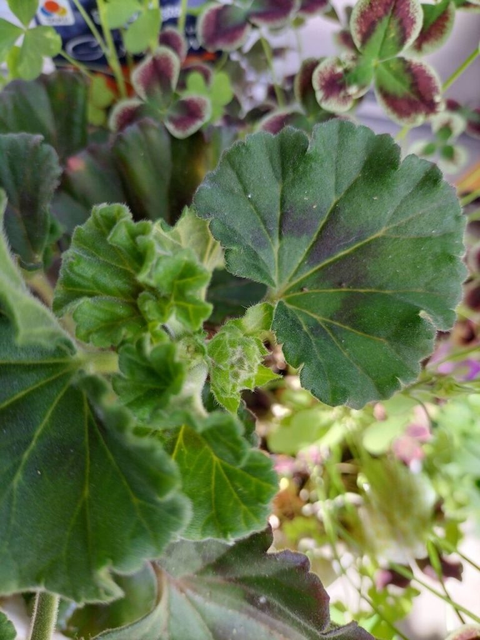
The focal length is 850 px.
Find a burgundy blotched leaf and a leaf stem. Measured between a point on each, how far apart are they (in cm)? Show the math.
Burgundy blotched leaf: pixel (407, 90), depth ~ 22.9 cm
Leaf stem: pixel (272, 71), depth ~ 26.5 cm
Gap in the image plane ~ 3.8 cm
Depth gap = 26.5 - 22.9 = 3.6 cm
Distance = sqrt(gap in the image plane**2 + depth gap**2) = sqrt(3.8**2 + 3.6**2) = 5.2 cm
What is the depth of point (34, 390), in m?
0.18
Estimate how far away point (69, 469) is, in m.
0.17
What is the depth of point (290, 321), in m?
0.19
